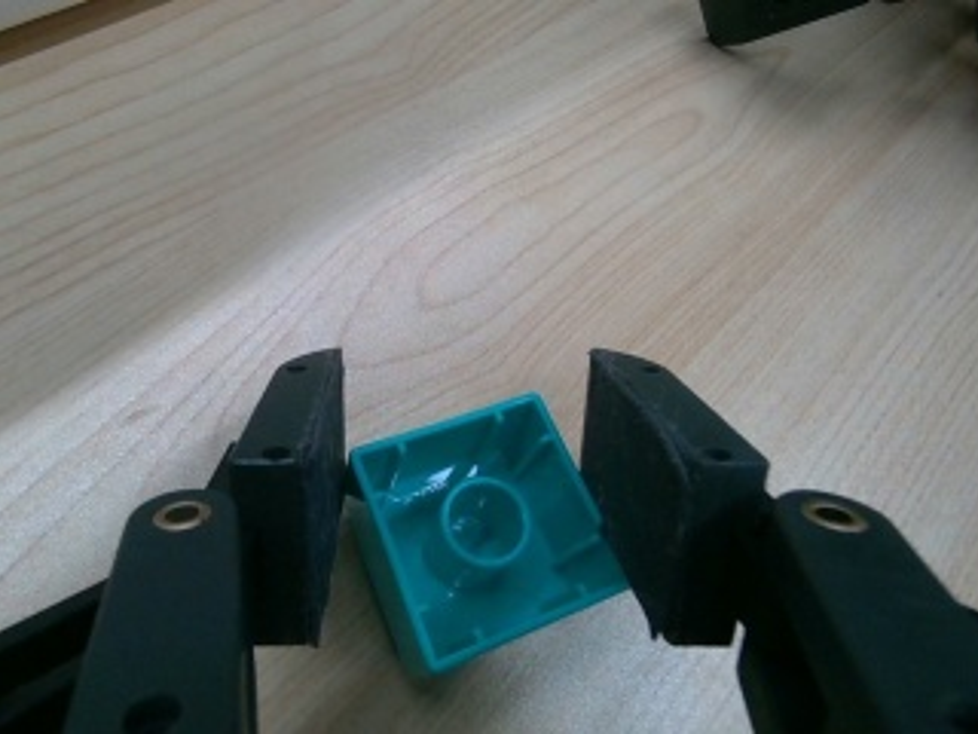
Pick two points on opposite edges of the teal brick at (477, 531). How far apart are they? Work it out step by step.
Real size ~ 2.7 cm
Edges: (435, 426), (518, 634)
Apparent size = sqrt((518 - 435)**2 + (634 - 426)**2) = 224 px
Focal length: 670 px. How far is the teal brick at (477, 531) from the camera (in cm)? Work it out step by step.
Depth = focal length * real size / apparent size = 670 * 2.7 / 224 = 8.1 cm
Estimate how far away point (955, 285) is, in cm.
16.4
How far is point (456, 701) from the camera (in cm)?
10.3
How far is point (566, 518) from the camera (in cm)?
9.0
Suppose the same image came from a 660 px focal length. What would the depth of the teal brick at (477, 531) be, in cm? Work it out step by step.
Depth = focal length * real size / apparent size = 660 * 2.7 / 224 = 8.0 cm
